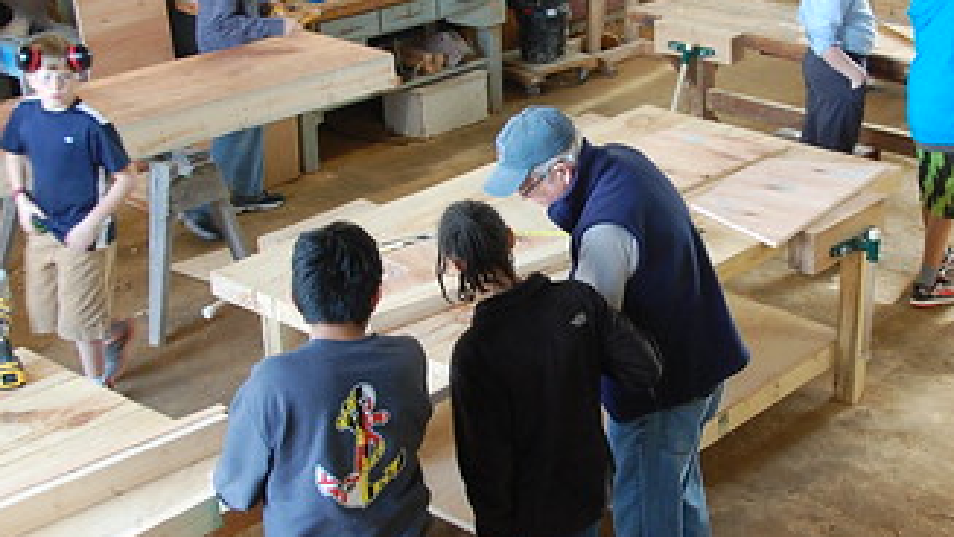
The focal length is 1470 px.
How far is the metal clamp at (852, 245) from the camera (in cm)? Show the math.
Opposite edges: (829, 251), (881, 251)
True size ≈ 18.8 cm
Apparent size = 881 - 829 = 52 px
Depth = focal length × true size / apparent size = 1470 × 18.8 / 52 = 531.5 cm
